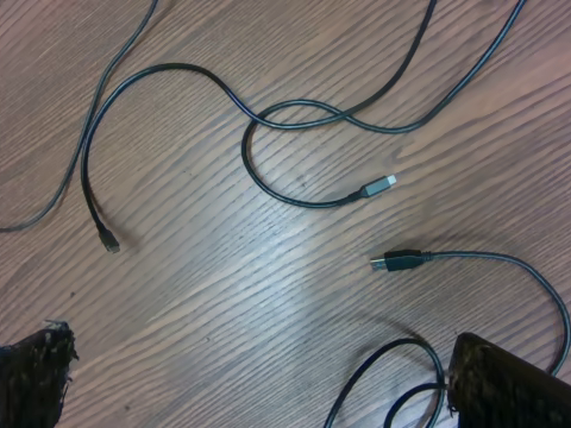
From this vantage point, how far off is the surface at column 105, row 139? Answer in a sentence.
The surface at column 105, row 139 sits about 36.8 centimeters away.

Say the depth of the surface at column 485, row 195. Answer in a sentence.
The camera is 32.4 centimeters from the surface at column 485, row 195.

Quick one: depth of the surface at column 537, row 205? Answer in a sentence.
That's 31.9 centimeters.

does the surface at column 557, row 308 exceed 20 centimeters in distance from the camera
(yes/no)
yes

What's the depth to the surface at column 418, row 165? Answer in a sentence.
It's about 33.1 centimeters away.

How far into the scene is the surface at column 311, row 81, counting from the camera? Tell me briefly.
Estimated at 34.6 centimeters.

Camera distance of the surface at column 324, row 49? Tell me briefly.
Looks like 34.6 centimeters.

